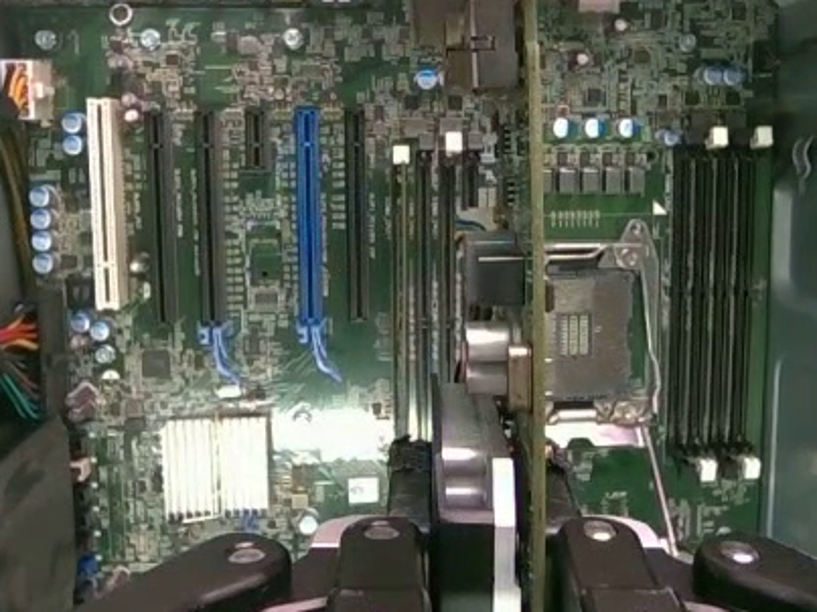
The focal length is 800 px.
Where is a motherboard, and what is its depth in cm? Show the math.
Position in the image: (232, 234)
Edge pixels: (56, 301), (766, 243)
Span in the image = √((766 − 56)² + (301 − 243)²) = 712 px
Real span ≈ 31.0 cm
Depth = focal length × real span / span in the image = 800 × 31.0 / 712 = 34.8 cm
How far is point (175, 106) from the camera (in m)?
0.33
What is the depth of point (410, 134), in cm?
33.9
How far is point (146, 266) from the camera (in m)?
0.33
